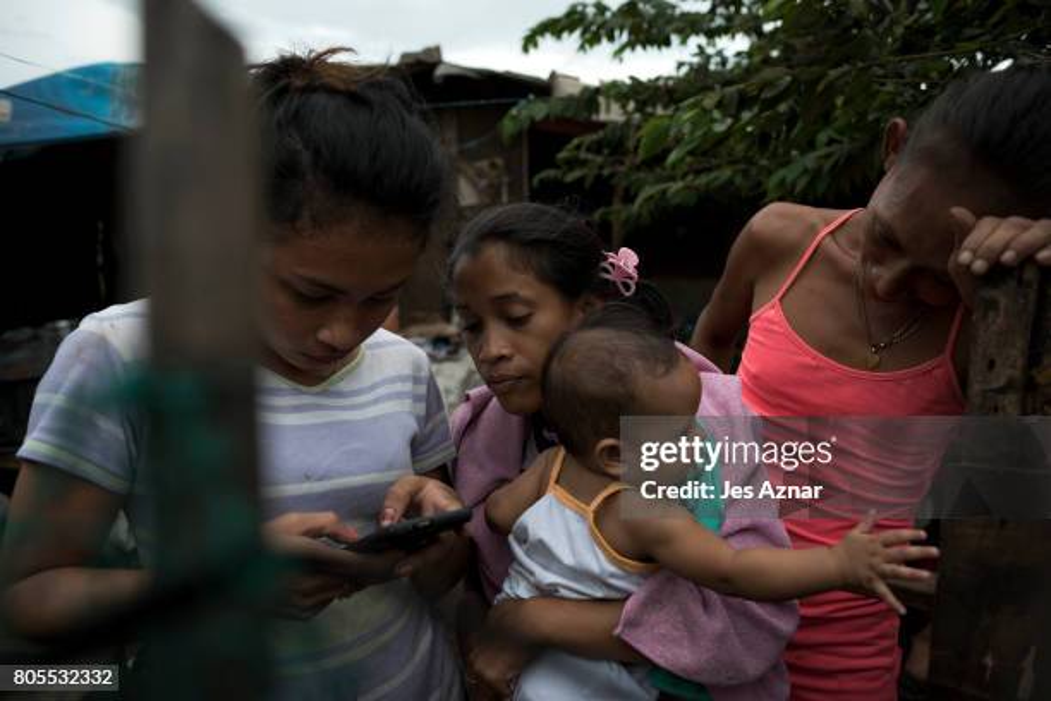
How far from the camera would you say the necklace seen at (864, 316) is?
Approx. 1291 mm.
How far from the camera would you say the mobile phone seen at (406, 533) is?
Approx. 859 mm.
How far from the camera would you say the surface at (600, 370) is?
Approx. 1035 mm.
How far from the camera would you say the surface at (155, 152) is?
Approx. 460 mm.
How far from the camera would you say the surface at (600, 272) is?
Approx. 1217 mm.
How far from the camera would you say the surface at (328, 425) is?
Approx. 1002 mm.
